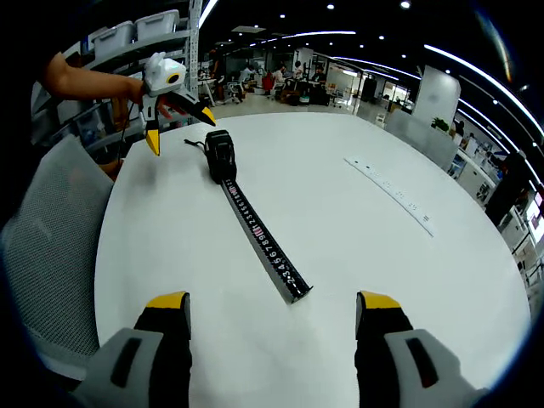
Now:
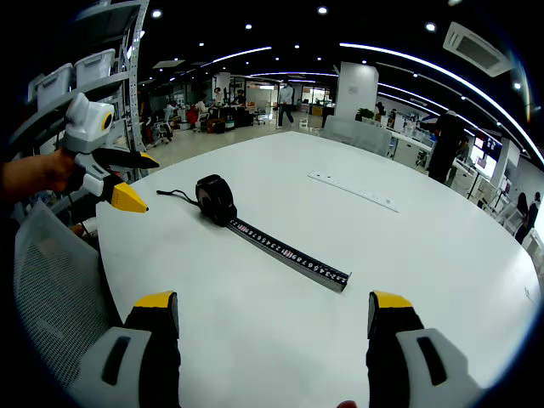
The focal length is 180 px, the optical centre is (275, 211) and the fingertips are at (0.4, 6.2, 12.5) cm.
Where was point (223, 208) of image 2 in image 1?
[223, 164]
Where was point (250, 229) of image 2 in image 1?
[238, 193]
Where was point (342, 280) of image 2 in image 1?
[298, 291]
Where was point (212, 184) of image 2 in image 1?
[215, 137]
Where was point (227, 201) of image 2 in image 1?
[229, 157]
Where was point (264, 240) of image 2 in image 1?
[244, 209]
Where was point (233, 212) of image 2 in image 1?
[232, 172]
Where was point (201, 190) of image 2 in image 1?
[207, 143]
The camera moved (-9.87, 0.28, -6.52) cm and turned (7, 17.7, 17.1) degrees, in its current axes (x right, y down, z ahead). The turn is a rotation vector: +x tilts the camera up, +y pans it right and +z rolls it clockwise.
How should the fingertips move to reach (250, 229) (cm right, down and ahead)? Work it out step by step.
Same point in image 1: (238, 193)
Lens distortion: small
With the camera's turn undone = (238, 193) rotated by (-7, -17.7, -17.1) degrees = (174, 236)
Disparity in x = 174 − 250 = -76 px
Pixels from centre = 174 − 275 = -101 px
Depth = (focal length × move right − pixels from centre × move ahead) ÷ disparity = (180 × (-9.87) − (-101) × (-6.52)) ÷ (-76) = (-1776.6 − 658.52) ÷ (-76) = -2435.12 ÷ (-76) = 32.0 cm
Right of the camera = (x − centre x) × depth ÷ focal length = (250 − 275) × 32.0 ÷ 180 = -4.4 cm
Down from the camera = (y − centre y) × depth ÷ focal length = (229 − 211) × 32.0 ÷ 180 = 3.2 cm
Offset = (right, down, depth) − fingertips = (-4.4, 3.2, 32.0) − (0.4, 6.2, 12.5) = (-4.8, -3.0, 19.5) cm
Between the fingers? no
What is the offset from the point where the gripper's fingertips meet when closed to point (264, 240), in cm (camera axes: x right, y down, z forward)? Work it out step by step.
Same point in image 1: (244, 209)
Lens distortion: small
With the camera's turn undone = (244, 209) rotated by (-7, -17.7, -17.1) degrees = (186, 251)
Disparity in x = 186 − 264 = -78 px
Pixels from centre = 186 − 275 = -89 px
Depth = (focal length × move right − pixels from centre × move ahead) ÷ disparity = (180 × (-9.87) − (-89) × (-6.52)) ÷ (-78) = (-1776.6 − 580.28) ÷ (-78) = -2356.88 ÷ (-78) = 30.2 cm
Right of the camera ≈ -1.9 cm
Down from the camera ≈ 5.1 cm
Offset = (right, down, depth) − fingertips = (-1.9, 5.1, 30.2) − (0.4, 6.2, 12.5) = (-2.3, -1.1, 17.7) cm
Between the fingers? no
